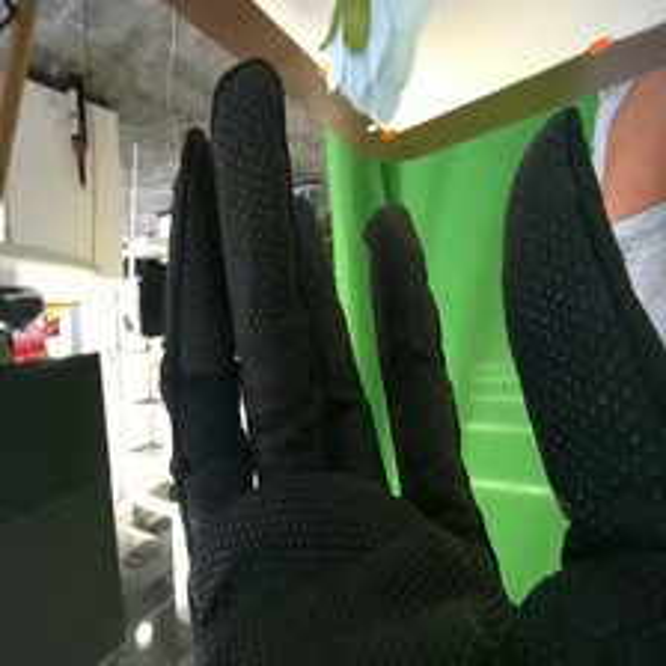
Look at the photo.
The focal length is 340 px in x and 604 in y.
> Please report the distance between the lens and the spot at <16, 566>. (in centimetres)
60.5 cm
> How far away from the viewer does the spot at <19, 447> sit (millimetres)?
616 mm
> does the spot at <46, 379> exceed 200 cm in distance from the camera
No
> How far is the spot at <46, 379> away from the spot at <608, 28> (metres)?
0.877 m
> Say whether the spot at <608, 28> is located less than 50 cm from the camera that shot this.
Yes
